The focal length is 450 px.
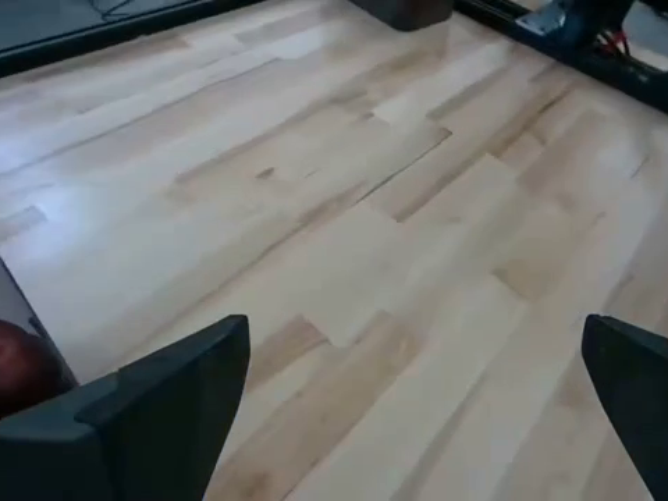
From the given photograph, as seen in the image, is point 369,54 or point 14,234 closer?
point 14,234

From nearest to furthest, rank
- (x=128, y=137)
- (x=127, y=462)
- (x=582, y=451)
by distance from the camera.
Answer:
(x=127, y=462), (x=582, y=451), (x=128, y=137)

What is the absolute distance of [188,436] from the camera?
3.22 inches

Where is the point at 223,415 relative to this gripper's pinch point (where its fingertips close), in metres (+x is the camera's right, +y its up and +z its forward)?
(-0.043, -0.014, -0.013)

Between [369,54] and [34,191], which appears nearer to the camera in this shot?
[34,191]

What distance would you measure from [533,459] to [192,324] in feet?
0.83

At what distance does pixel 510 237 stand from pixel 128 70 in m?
0.43

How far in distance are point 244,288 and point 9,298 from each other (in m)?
0.14

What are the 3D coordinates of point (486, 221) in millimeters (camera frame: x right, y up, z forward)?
(144, 27, 413)

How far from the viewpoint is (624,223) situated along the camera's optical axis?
1.414ft

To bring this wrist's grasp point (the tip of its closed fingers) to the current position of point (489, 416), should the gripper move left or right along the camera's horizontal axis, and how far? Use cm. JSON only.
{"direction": "right", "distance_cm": 8.7}

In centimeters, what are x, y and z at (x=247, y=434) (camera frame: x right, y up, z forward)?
(-5.4, -11.6, 28.8)

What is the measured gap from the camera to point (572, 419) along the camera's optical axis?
1.000 ft

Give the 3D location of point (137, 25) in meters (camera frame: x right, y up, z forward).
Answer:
(-0.227, 0.261, 0.546)

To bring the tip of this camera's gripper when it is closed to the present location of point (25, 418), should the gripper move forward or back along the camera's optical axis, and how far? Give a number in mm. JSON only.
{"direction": "back", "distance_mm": 43}

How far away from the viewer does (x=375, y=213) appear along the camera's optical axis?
0.41m

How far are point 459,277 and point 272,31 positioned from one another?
40.9 cm

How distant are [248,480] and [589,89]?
0.62m

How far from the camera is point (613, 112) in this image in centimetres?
55.6

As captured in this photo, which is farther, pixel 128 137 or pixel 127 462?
pixel 128 137

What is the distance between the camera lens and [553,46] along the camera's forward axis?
613 millimetres

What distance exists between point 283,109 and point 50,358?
324 mm

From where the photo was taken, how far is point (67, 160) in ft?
1.36

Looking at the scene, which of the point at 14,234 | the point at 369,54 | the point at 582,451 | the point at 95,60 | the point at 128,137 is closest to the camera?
the point at 582,451

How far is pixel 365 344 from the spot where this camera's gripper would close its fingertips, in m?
0.23

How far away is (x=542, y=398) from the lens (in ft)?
1.03

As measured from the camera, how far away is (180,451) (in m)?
0.08
